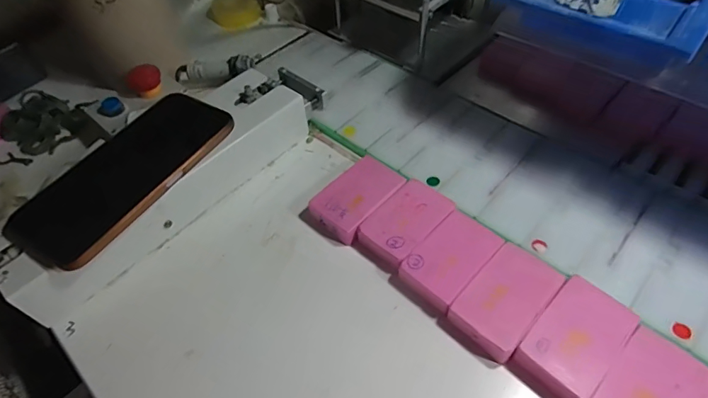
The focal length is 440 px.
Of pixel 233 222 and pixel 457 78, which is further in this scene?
pixel 457 78

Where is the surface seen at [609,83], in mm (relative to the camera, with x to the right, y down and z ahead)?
(234, -105, 399)

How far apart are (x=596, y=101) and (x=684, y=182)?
4.04 inches

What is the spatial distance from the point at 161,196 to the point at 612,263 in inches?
12.74

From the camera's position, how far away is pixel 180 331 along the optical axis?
0.984 feet

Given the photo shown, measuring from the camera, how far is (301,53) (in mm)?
486

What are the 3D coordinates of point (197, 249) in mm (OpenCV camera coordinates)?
(-122, 39, 340)

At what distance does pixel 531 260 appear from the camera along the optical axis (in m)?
0.298

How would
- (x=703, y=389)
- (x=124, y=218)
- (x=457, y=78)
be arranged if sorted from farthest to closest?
(x=457, y=78) → (x=124, y=218) → (x=703, y=389)

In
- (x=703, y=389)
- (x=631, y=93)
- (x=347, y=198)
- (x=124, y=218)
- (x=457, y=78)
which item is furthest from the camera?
(x=457, y=78)

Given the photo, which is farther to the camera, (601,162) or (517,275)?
(601,162)

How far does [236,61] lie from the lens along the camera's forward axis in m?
0.438

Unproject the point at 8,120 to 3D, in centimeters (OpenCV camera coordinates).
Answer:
(-33.9, -7.7, 42.9)

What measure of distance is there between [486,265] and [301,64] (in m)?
0.289

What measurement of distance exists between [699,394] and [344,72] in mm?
382

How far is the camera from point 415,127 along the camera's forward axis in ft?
1.325

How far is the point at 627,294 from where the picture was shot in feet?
0.949

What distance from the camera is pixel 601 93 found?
405 mm

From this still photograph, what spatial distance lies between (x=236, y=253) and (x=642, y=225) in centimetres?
30.5

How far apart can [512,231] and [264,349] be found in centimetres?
19.6

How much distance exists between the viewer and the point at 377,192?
13.41 inches

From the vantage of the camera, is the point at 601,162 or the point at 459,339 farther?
the point at 601,162

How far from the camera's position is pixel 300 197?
0.367m
